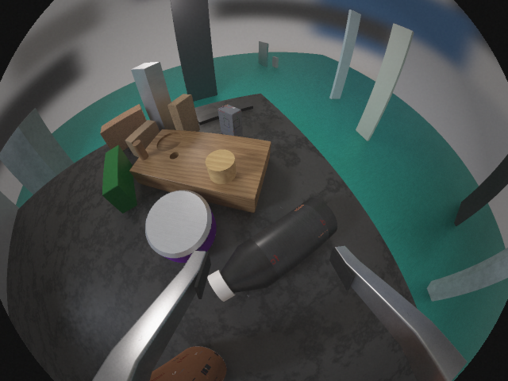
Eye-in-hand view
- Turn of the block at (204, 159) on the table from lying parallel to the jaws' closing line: 15°
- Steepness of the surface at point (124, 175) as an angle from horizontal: 90°
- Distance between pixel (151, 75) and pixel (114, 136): 15 cm
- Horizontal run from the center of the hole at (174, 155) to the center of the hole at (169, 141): 4 cm
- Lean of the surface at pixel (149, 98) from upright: 1°
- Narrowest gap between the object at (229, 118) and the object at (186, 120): 5 cm
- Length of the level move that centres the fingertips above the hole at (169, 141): 24 cm
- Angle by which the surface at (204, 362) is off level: 90°
